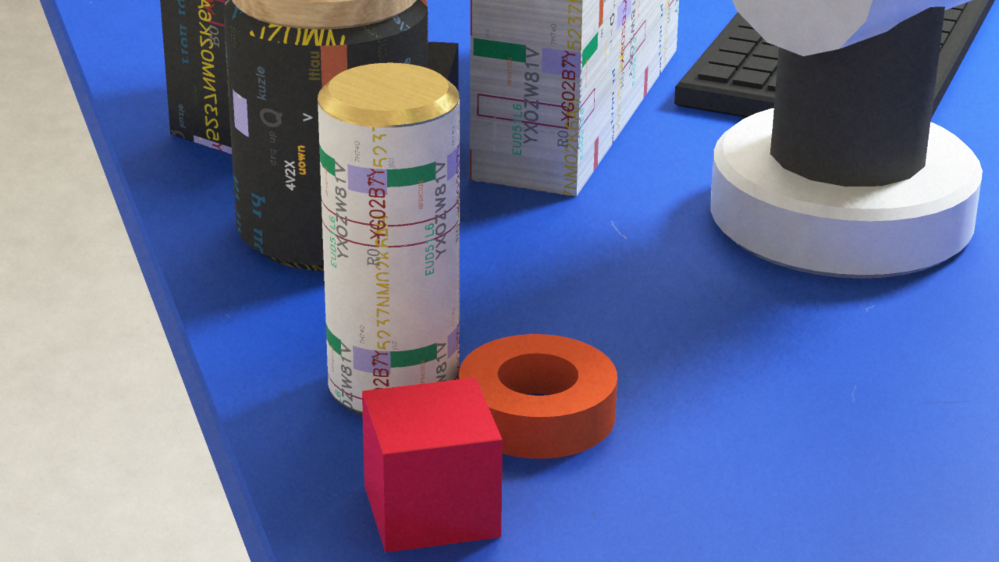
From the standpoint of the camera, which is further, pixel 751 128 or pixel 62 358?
pixel 62 358

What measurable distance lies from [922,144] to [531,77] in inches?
7.26

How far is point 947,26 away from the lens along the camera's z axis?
3.700 ft

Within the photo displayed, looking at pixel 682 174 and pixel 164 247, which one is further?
pixel 682 174

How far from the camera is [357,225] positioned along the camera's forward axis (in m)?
0.753

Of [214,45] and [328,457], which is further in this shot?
[214,45]

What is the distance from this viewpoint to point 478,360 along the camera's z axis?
2.627 feet

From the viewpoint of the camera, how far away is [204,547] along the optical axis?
2.177 m

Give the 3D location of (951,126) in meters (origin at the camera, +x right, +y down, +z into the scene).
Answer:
(0.236, -0.081, 1.049)

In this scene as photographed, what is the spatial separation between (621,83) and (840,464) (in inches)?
12.23

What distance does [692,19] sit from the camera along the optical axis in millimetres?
1180

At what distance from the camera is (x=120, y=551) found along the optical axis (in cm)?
216.9

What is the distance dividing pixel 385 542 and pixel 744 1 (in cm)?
31.3

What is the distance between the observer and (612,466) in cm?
77.0

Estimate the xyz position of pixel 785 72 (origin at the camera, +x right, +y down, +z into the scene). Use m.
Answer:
(0.129, -0.094, 0.906)

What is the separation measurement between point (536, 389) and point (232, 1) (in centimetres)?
21.7

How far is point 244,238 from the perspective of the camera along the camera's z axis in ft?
3.001
